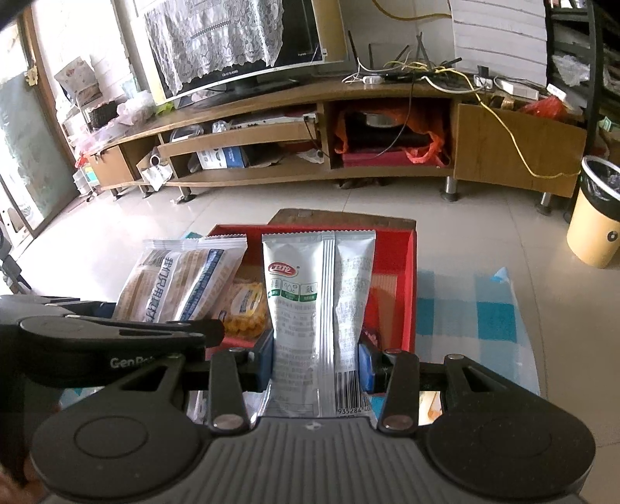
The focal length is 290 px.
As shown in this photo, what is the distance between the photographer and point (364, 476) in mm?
41

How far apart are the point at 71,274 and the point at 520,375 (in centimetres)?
165.3

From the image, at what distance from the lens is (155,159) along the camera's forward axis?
1.182 metres

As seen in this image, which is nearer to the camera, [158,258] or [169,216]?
[158,258]

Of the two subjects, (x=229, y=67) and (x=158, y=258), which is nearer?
(x=158, y=258)

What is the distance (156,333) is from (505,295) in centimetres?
37.7

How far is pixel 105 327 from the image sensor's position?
96 millimetres

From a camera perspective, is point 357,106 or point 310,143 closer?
point 357,106

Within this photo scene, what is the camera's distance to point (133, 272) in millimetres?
190

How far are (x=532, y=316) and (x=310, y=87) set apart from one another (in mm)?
957

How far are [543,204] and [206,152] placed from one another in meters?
1.324

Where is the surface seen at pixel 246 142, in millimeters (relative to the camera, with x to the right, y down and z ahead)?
(-220, -420, 881)

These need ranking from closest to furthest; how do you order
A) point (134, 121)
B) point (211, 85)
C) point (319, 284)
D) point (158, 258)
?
point (319, 284)
point (158, 258)
point (211, 85)
point (134, 121)

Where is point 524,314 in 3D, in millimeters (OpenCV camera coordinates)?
(508, 109, 553)

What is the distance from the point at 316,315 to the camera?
13.8 centimetres

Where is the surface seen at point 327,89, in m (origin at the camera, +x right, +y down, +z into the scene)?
(0.047, -0.551, 0.765)

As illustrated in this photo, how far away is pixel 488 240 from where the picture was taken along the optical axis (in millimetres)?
741

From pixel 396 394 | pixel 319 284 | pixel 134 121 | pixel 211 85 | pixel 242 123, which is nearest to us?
pixel 396 394

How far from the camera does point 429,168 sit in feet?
2.651

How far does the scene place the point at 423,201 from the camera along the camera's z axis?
916 mm

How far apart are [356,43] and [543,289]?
107.1 centimetres

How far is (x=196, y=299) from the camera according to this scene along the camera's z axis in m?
0.174

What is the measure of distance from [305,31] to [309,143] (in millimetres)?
444
